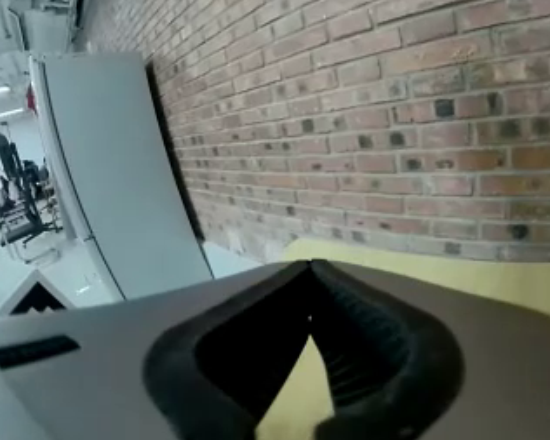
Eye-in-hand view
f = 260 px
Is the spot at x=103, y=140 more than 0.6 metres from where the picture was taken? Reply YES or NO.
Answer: YES.
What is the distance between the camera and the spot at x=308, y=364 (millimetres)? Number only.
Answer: 357
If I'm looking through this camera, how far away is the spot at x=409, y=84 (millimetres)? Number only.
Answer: 461
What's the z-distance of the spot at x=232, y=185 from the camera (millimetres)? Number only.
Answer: 1147
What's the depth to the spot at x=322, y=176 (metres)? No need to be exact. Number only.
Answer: 0.77
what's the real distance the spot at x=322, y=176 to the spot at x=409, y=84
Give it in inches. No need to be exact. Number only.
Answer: 15
